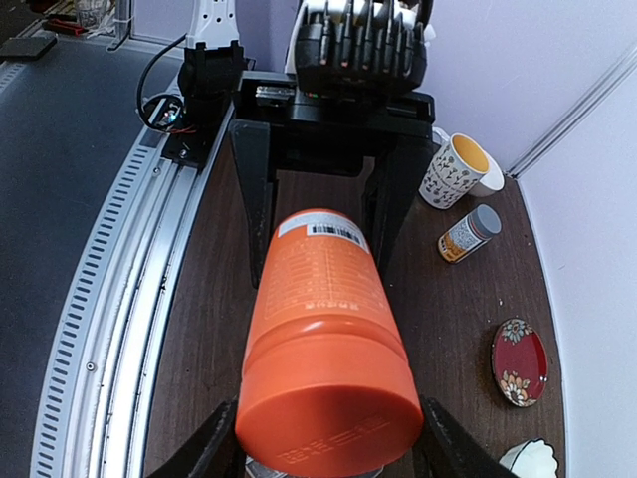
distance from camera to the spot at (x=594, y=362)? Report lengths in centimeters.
~48.1 cm
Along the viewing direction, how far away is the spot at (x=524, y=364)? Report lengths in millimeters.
~491 mm
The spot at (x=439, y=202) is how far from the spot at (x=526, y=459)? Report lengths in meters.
~0.464 m
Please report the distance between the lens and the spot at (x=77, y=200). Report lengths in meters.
~0.367 m
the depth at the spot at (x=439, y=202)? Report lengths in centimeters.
~57.9 cm
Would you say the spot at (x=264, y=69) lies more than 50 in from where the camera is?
No
